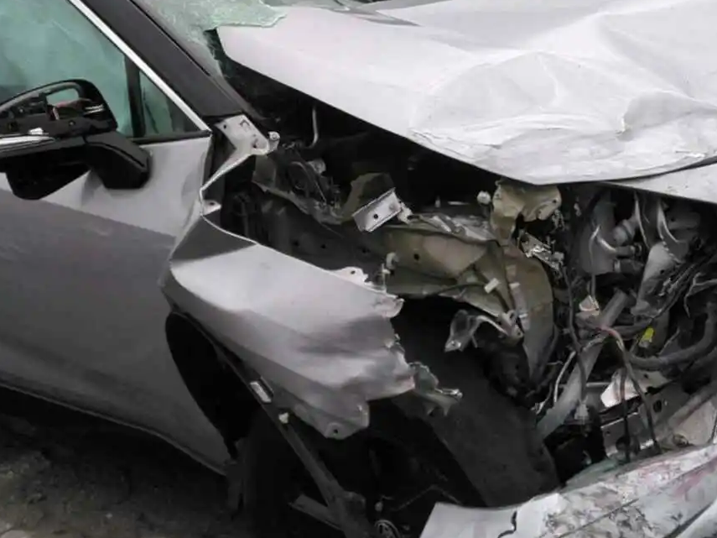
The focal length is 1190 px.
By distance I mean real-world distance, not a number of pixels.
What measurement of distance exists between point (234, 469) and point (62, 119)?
2.89ft

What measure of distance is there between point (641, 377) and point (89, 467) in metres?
2.20

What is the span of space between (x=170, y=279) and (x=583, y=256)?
2.66 feet

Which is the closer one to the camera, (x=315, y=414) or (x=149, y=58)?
(x=315, y=414)

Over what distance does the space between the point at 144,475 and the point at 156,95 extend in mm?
1495

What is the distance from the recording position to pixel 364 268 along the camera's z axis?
228cm

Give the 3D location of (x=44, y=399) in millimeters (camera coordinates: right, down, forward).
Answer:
(-829, 340, 3163)

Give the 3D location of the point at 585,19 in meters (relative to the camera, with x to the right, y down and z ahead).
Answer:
(0.51, -0.56, 2.65)

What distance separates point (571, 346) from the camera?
219 centimetres

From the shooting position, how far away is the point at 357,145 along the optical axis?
2485 mm

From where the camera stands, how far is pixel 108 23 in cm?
276

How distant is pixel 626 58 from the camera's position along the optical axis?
248cm

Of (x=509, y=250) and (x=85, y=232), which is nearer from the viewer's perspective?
(x=509, y=250)

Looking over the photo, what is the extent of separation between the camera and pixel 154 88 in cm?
268

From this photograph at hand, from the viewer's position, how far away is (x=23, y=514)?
364 cm

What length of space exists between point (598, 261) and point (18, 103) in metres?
1.25

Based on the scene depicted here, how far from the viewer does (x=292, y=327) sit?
2.20 meters

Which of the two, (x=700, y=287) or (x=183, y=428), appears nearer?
(x=700, y=287)

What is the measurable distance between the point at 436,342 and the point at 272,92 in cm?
74

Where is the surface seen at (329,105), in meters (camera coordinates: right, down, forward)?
(-0.06, -0.33, 2.38)

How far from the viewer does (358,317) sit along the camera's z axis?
2113 mm
